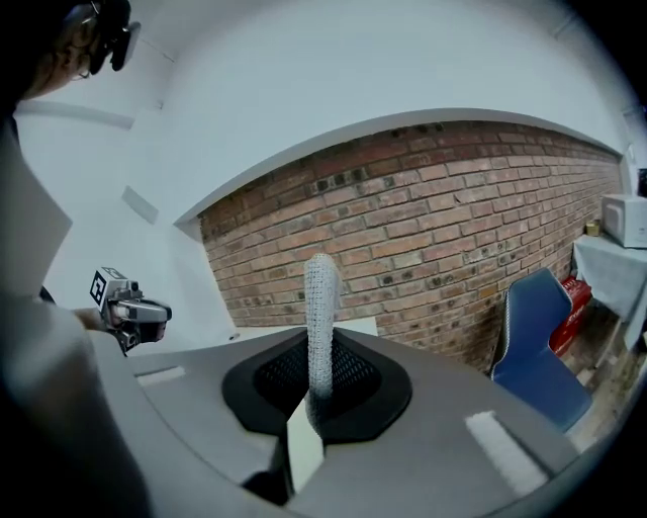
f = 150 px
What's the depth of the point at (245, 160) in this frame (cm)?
44.1
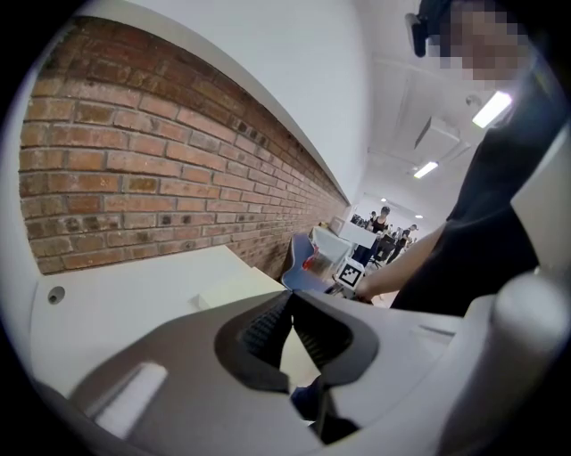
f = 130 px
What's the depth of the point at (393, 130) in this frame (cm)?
193.6
